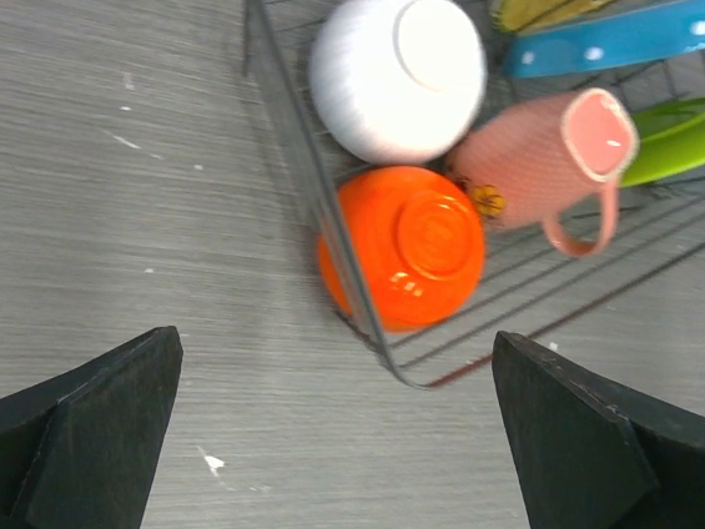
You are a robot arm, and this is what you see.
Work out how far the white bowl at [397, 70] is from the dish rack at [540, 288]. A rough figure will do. about 22 centimeters
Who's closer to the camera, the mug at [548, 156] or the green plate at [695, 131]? the mug
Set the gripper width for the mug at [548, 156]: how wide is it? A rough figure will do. about 9 centimeters
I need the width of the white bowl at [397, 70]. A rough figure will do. about 11 centimeters
